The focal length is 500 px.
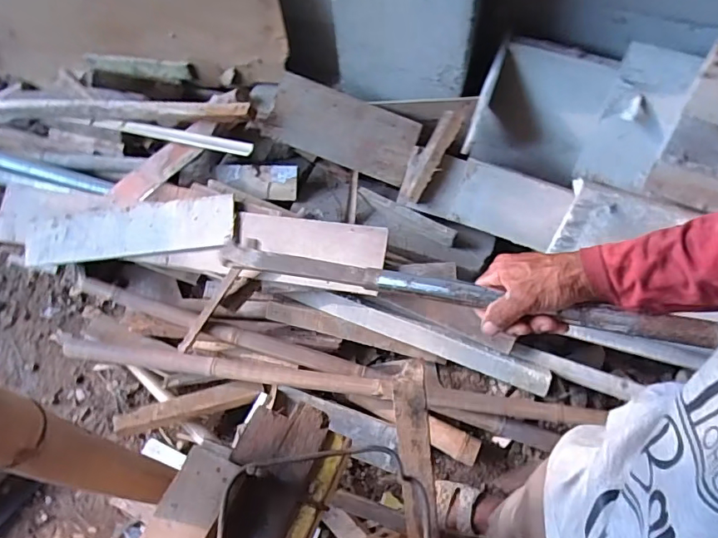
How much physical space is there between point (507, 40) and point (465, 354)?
2.699ft

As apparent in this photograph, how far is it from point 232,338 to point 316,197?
0.515m

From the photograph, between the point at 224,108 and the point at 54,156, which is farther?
the point at 54,156

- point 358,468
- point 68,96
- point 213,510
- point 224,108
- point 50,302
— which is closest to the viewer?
point 213,510

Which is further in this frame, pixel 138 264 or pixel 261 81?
pixel 261 81

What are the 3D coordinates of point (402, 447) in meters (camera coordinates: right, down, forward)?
(0.077, 0.320, 0.891)

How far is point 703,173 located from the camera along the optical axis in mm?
1200

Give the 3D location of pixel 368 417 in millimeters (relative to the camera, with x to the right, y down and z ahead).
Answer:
(26, 389, 1308)

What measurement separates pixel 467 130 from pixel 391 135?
0.220 m

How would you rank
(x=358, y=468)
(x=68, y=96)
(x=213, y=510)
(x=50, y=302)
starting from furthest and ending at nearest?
(x=68, y=96) > (x=50, y=302) > (x=358, y=468) > (x=213, y=510)

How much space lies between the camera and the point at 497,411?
49.61 inches

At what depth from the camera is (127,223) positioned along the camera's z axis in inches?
59.77

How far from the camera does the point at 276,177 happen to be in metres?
1.590

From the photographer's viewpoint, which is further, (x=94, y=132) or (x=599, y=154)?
(x=94, y=132)

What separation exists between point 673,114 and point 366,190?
840mm

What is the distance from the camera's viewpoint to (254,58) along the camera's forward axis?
1795 mm

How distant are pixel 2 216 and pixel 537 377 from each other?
1.809m

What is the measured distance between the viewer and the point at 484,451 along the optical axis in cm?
135.1

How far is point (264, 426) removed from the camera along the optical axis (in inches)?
21.17

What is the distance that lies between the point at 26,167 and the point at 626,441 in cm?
197.8

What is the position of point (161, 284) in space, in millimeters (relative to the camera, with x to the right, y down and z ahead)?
(-637, 51, 1615)

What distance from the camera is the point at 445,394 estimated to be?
4.124ft

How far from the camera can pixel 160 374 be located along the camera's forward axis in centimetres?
140.0
